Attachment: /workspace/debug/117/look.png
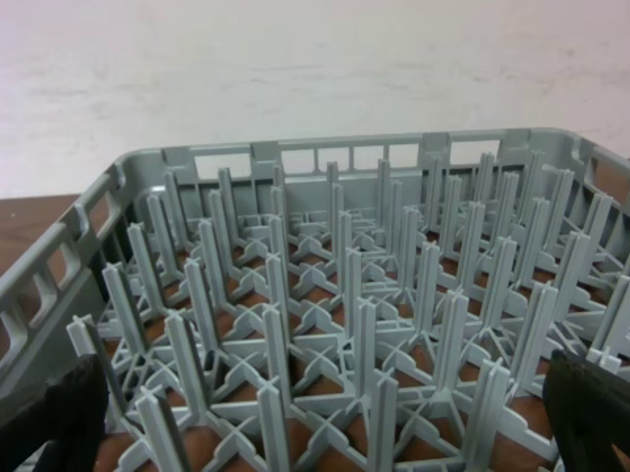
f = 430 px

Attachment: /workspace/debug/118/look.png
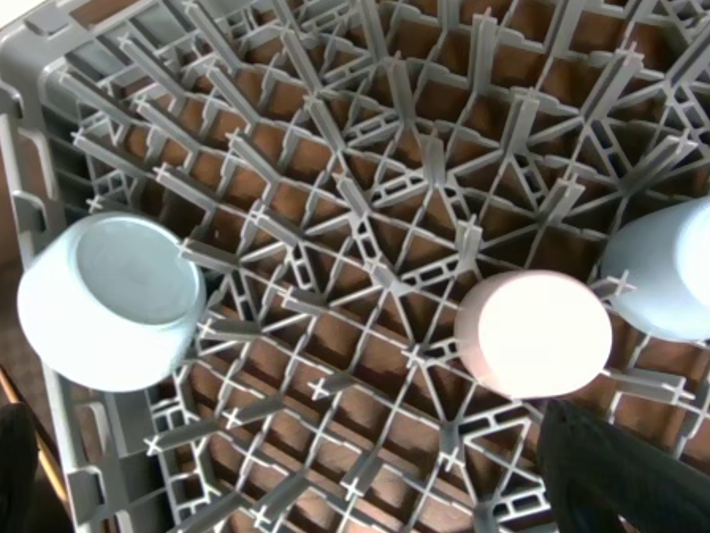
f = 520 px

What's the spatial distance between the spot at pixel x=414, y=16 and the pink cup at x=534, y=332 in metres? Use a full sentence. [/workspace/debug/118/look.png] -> A string stretched from the spot at pixel x=414, y=16 to the pink cup at x=534, y=332 would measure 0.254 m.
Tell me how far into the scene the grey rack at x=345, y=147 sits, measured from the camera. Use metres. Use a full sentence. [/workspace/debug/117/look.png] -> The z-distance from the camera to the grey rack at x=345, y=147 is 0.462 m.
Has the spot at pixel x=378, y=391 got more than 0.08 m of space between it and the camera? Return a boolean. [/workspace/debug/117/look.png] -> true
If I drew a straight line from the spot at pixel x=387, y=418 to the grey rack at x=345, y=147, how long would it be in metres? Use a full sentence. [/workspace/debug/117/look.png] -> Measured point to point, the spot at pixel x=387, y=418 and the grey rack at x=345, y=147 are 0.316 m apart.
